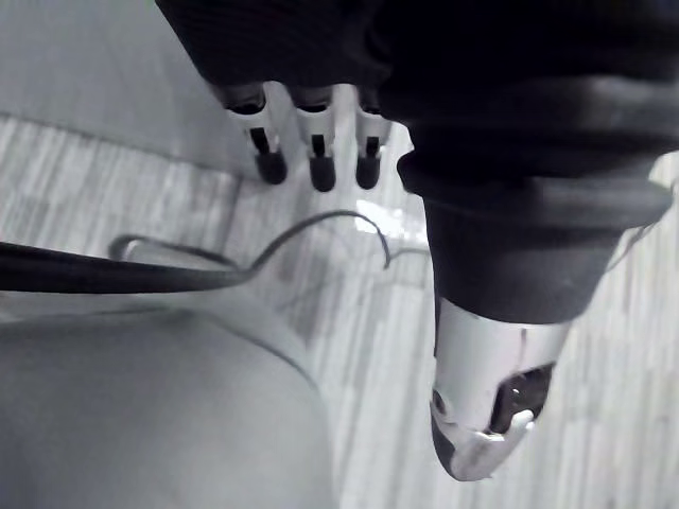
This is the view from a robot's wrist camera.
How much extra distance from the camera does the surface at (x=610, y=415) have compared with the surface at (x=515, y=271)? Give it in inches. Tell me briefly.
Answer:
31.9 in more distance.
Find the difference in distance from the camera, the surface at (x=210, y=222) versus the surface at (x=576, y=314). Give it in inches. Tell me briefly.
Answer:
By about 21.4 in.
From this vantage point, how far off is the surface at (x=526, y=200)? Give it in inches. Tell me briefly.
Answer:
Estimated at 2.4 in.
Which has more distance from the camera: the surface at (x=464, y=290) or the surface at (x=588, y=423)? Tell me briefly.
Answer:
Probably the surface at (x=588, y=423).
I want to know how far the surface at (x=610, y=415) is from the surface at (x=210, y=222). Give it in inches. Tell me briefly.
Answer:
Just about 44.2 in.
